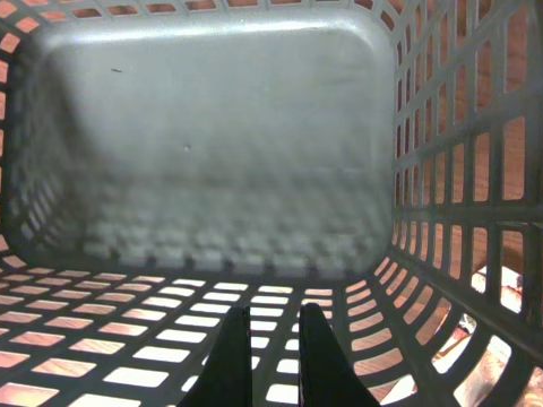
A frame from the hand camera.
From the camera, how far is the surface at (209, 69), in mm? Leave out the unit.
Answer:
299
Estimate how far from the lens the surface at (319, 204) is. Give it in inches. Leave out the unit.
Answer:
11.2
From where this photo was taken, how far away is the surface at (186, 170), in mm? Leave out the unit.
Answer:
302
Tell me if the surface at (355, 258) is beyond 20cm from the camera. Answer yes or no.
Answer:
Yes
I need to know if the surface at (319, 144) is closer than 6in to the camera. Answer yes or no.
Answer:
No
